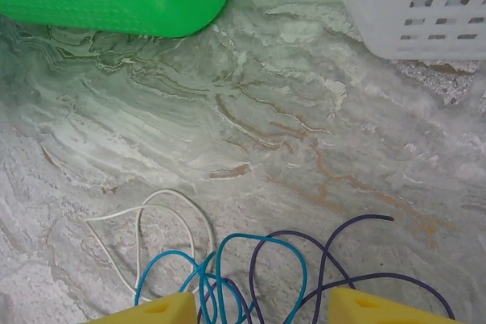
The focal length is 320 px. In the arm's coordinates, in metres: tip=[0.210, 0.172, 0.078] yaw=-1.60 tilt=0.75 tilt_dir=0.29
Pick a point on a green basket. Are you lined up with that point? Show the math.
Green basket: pixel (159, 14)
Spot straight below the gripper: (299, 291)
Offset right in the image ≈ -0.061 m
Offset up in the image ≈ 0.145 m
Image right, in the arm's axes = (cos(yaw), sin(yaw)) = (cos(-1.60), sin(-1.60)) = (-0.029, -1.000)
Image up, in the arm's axes = (-sin(yaw), cos(yaw)) = (1.000, -0.029)
Move = offset right × image right + offset up × image up = -0.061 × (-0.029, -1.000) + 0.145 × (1.000, -0.029) = (0.147, 0.057) m
Target = tip + move = (0.210, 0.172) + (0.147, 0.057) = (0.357, 0.229) m
Distance to move = √(0.147² + 0.057²) = 0.158 m
Lined up (within 0.02 m)? 0.158 ≥ 0.02, so no
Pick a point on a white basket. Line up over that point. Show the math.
White basket: pixel (449, 26)
Spot straight below the gripper: (299, 291)
Offset right in the image ≈ 0.070 m
Offset up in the image ≈ 0.097 m
Image right, in the arm's axes = (cos(yaw), sin(yaw)) = (cos(-1.60), sin(-1.60)) = (-0.029, -1.000)
Image up, in the arm's axes = (-sin(yaw), cos(yaw)) = (1.000, -0.029)
Move = offset right × image right + offset up × image up = 0.070 × (-0.029, -1.000) + 0.097 × (1.000, -0.029) = (0.095, -0.073) m
Target = tip + move = (0.210, 0.172) + (0.095, -0.073) = (0.305, 0.099) m
Distance to move = √(0.095² + (-0.073)²) = 0.120 m
Already lined up (within 0.02 m)? 0.120 ≥ 0.02, so no
